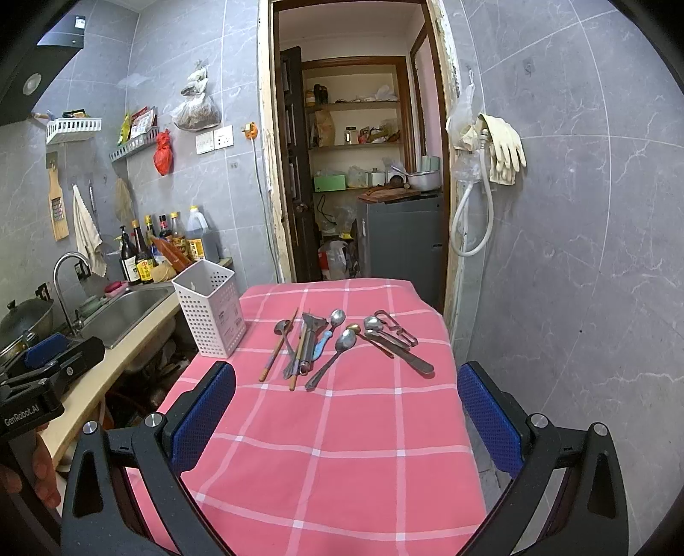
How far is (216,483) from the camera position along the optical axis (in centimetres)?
21.4

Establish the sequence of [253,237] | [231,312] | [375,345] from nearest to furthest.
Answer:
[375,345] < [231,312] < [253,237]

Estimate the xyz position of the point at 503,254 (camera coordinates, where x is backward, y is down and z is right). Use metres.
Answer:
(-0.813, -0.123, 0.573)

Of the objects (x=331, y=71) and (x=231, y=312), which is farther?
(x=331, y=71)

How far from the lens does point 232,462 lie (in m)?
0.247

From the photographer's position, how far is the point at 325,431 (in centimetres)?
30.1

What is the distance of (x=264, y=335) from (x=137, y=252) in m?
0.771

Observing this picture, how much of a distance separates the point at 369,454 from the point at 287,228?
3.008ft

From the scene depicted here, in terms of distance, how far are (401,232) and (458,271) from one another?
0.417m

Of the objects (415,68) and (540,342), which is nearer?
(540,342)

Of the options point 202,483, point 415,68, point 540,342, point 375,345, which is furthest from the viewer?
point 415,68

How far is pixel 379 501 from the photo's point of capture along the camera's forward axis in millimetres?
206

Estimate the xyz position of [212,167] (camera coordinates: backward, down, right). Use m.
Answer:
(-0.871, -0.482, -0.523)

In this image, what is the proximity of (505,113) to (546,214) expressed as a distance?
381mm

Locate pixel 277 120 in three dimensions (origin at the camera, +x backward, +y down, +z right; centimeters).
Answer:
(-84.1, -64.6, -25.6)

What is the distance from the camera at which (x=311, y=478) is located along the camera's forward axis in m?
0.236

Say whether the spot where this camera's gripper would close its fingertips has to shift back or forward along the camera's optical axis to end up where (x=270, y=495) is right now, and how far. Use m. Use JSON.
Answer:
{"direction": "forward", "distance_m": 0.083}

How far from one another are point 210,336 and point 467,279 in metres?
0.979

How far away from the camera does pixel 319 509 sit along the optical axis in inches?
7.85

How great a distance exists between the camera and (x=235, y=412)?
0.327 meters

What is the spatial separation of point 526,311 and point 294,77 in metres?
1.875

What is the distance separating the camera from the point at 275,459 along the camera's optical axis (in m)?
0.256

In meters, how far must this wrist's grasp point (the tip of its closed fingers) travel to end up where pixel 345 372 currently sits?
0.287

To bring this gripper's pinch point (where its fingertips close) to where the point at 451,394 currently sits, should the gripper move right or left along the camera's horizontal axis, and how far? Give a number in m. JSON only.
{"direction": "right", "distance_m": 0.151}

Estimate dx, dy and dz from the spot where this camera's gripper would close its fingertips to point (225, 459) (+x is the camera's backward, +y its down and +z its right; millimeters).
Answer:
(-119, 174, -146)

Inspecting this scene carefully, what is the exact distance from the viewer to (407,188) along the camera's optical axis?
138.4 cm

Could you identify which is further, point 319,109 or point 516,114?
point 319,109
